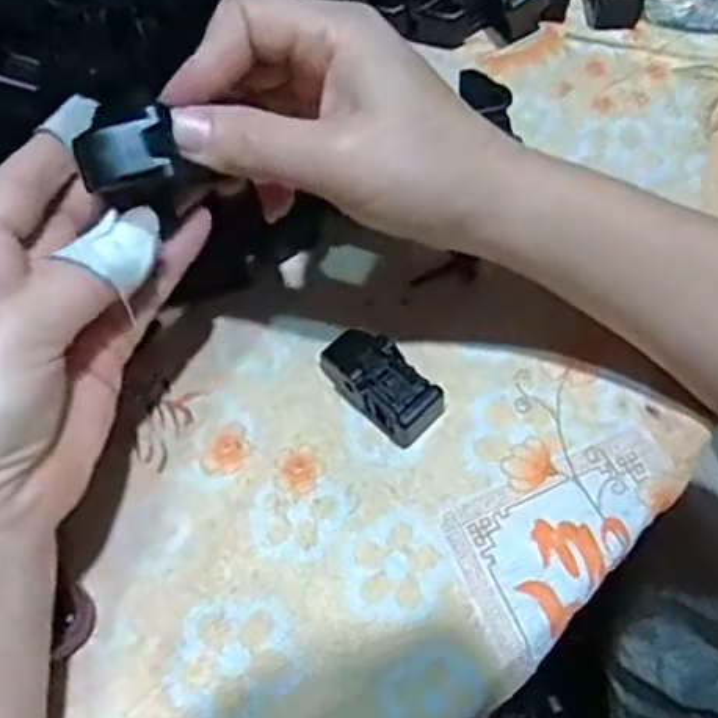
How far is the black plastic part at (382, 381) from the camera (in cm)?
33.7
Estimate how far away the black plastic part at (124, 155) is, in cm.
26.7
